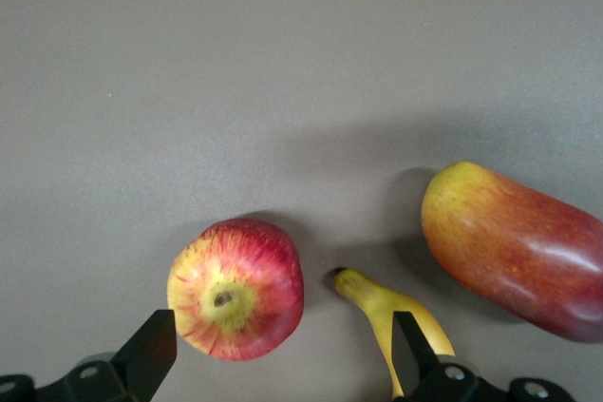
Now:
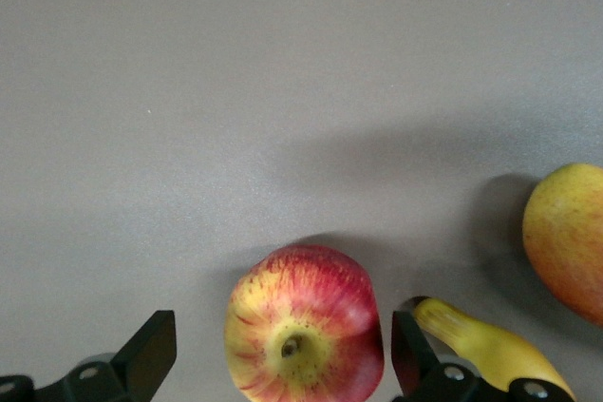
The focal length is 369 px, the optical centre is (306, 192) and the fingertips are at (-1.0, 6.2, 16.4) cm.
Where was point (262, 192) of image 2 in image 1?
[210, 173]
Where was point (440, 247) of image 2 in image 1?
[359, 226]
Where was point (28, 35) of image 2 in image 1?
out of view
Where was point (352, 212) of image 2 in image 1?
[287, 194]
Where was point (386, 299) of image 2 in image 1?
[312, 269]
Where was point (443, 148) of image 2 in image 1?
[367, 144]
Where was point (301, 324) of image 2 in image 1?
[230, 280]
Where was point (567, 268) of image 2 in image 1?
[446, 244]
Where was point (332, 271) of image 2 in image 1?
[254, 235]
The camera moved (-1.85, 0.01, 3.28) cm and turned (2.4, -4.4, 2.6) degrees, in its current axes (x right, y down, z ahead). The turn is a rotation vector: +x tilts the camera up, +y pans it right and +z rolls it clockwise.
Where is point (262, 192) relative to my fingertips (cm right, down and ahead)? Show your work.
In image 1: (210, 173)
Lens distortion: small
Without the rotation = (210, 173) rotated by (-2.4, 4.4, -2.6) degrees = (239, 192)
Parallax in x = 239 - 262 = -23 px
Pixels from centre = 239 - 306 = -67 px
Depth = (focal length * move right - pixels from centre * move ahead) / parallax = (369 * (-1.85) - (-67) * 3.28) / (-23) = (-682.65 - (-219.76)) / (-23) = -462.89 / (-23) = 20.1 cm
Right of the camera = (x - centre x) * depth / focal length = (262 - 306) * 20.1 / 369 = -2.4 cm
Down from the camera = (y - centre y) * depth / focal length = (192 - 192) * 20.1 / 369 = 0.0 cm
From the fingertips = (right, down, depth) - fingertips = (-2.4, 0.0, 20.1) - (-1.0, 6.2, 16.4) = (-1.4, -6.2, 3.7) cm
Is that point where the fingertips would close? no
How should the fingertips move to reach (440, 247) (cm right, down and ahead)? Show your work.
In image 1: (359, 226)
Lens distortion: small
Without the rotation = (359, 226) rotated by (-2.4, 4.4, -2.6) degrees = (390, 239)
Parallax in x = 390 - 440 = -50 px
Pixels from centre = 390 - 306 = 84 px
Depth = (focal length * move right - pixels from centre * move ahead) / parallax = (369 * (-1.85) - 84 * 3.28) / (-50) = (-682.65 - 275.52) / (-50) = -958.17 / (-50) = 19.2 cm
Right of the camera = (x - centre x) * depth / focal length = (440 - 306) * 19.2 / 369 = 7.0 cm
Down from the camera = (y - centre y) * depth / focal length = (247 - 192) * 19.2 / 369 = 2.9 cm
From the fingertips = (right, down, depth) - fingertips = (7.0, 2.9, 19.2) - (-1.0, 6.2, 16.4) = (8.0, -3.3, 2.8) cm
Is that point where the fingertips would close? no
